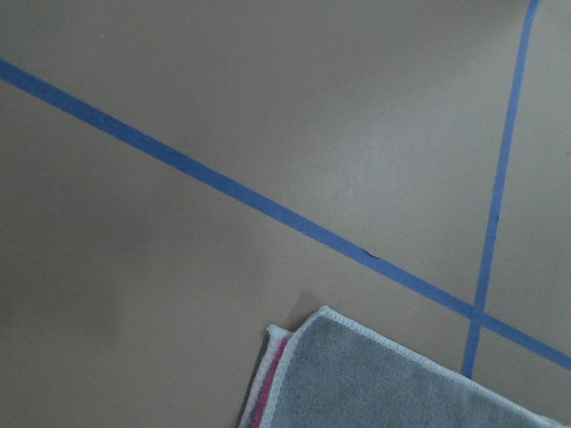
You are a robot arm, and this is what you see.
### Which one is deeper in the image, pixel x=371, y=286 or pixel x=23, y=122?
pixel x=371, y=286

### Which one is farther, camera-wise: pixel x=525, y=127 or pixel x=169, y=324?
pixel x=525, y=127

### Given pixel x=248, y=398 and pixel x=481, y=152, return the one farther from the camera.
pixel x=481, y=152

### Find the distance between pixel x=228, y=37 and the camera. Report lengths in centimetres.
27.1

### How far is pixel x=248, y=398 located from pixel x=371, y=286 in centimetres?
10.3

